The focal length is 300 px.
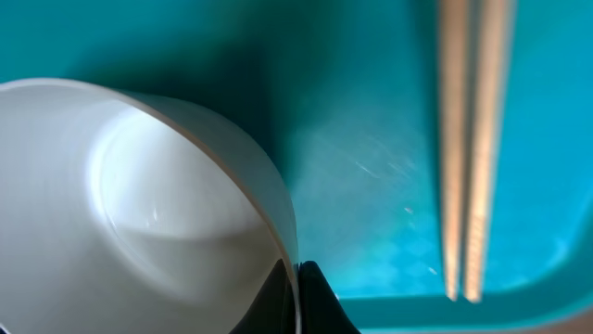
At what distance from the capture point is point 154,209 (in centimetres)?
12.5

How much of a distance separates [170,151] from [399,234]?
115 mm

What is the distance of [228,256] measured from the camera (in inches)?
5.00

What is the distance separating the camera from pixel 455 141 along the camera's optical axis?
0.12 m

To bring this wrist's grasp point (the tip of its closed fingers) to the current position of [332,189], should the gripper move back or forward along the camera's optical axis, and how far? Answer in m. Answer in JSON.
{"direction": "forward", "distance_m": 0.045}

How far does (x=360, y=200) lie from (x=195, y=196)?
7.4 centimetres

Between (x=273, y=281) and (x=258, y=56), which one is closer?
(x=273, y=281)

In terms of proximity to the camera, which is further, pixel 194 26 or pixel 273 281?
pixel 194 26

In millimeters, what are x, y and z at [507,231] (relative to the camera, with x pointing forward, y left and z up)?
(147, -103, -31)

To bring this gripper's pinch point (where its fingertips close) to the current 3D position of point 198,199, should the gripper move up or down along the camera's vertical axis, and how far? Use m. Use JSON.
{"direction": "up", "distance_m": 0.021}

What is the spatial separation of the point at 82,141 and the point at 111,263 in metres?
0.05

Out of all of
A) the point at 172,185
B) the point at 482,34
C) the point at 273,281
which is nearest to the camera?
the point at 273,281

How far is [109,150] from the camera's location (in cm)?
11.4

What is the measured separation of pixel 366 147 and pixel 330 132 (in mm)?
17

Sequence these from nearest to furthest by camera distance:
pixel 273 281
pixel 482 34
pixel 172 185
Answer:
pixel 273 281
pixel 482 34
pixel 172 185

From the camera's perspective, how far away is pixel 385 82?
11.2 cm

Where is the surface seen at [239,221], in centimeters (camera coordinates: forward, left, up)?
(12.4, 2.4, -2.2)

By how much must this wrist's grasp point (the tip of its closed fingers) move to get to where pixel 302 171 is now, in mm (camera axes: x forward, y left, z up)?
(41, -3, 32)

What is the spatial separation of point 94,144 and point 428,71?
0.12 m

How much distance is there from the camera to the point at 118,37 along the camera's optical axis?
0.11 m

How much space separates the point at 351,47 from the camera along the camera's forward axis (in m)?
0.11

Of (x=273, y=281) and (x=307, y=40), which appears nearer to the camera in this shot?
(x=273, y=281)

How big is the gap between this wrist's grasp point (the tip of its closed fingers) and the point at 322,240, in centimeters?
6.5

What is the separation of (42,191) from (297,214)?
4.00 inches

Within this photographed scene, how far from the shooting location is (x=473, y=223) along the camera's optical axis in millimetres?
132

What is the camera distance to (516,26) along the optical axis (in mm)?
99

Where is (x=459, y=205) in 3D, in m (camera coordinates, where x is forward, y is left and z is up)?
(0.131, -0.070, -0.016)
